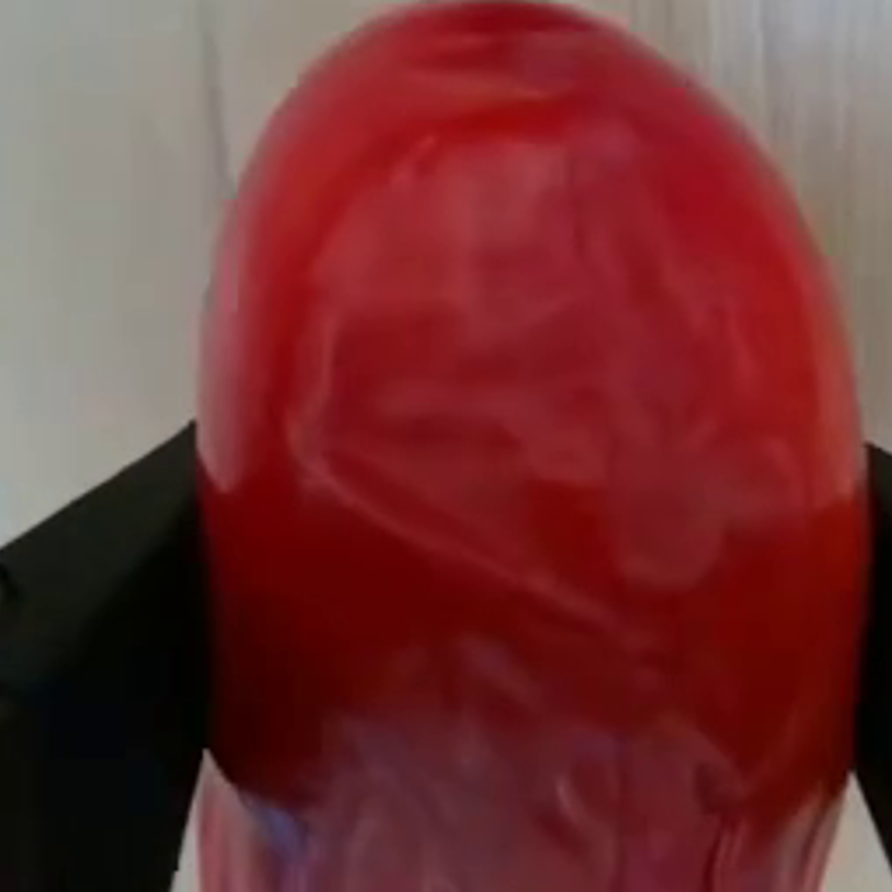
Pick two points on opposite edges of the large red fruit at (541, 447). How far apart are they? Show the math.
Physical span ≈ 4.7 cm
Edges: (201, 447), (858, 447)
Span in the image = 858 − 201 = 657 px
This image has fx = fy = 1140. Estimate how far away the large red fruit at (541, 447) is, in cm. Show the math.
Distance from the camera = focal length × physical span / span in the image = 1140 × 4.7 / 657 = 8.2 cm
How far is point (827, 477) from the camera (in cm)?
7.9
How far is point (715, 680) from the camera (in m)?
0.075
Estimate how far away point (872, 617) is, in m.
0.085
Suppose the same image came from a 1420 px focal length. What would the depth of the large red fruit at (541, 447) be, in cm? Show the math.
Distance from the camera = focal length × physical span / span in the image = 1420 × 4.7 / 657 = 10.2 cm
